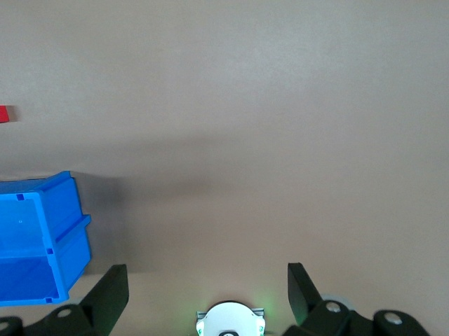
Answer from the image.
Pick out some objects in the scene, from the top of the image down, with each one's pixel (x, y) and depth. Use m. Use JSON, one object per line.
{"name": "red block", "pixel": [4, 117], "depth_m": 0.607}
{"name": "blue plastic bin", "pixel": [45, 250], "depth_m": 0.690}

